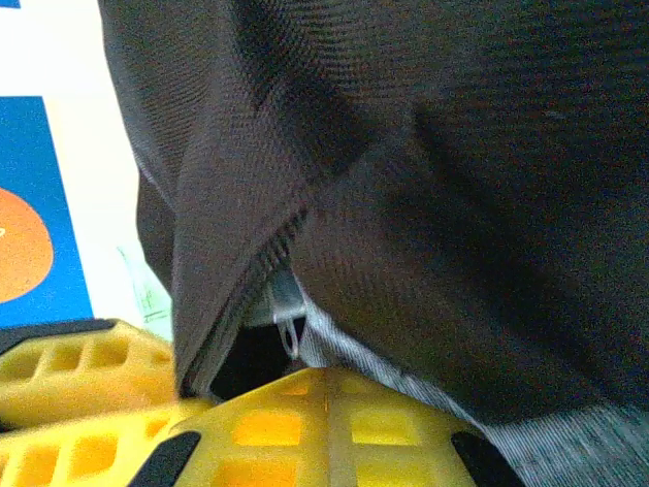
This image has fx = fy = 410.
Question: Work out which of the spot at <468, 309> and the spot at <61, 241> is closer to the camera.
Answer: the spot at <468, 309>

Question: Tell me the distance from the camera to the spot at <446, 474>.
Answer: 55 millimeters

Question: Based on this photo, what's the distance between the spot at <61, 241> and the spot at <468, 309>?
Answer: 643 millimeters

Question: depth of the spot at <12, 255>
Answer: 537 millimeters

Question: Camera-wise, the spot at <217, 339> or the spot at <162, 394>, which is closer?
Answer: the spot at <217, 339>

Question: From this vantage point, how far off is the spot at <201, 387>?
Answer: 102 millimeters

Question: How far off is the spot at <217, 339> from the spot at <201, 387>?
Answer: 22 millimeters

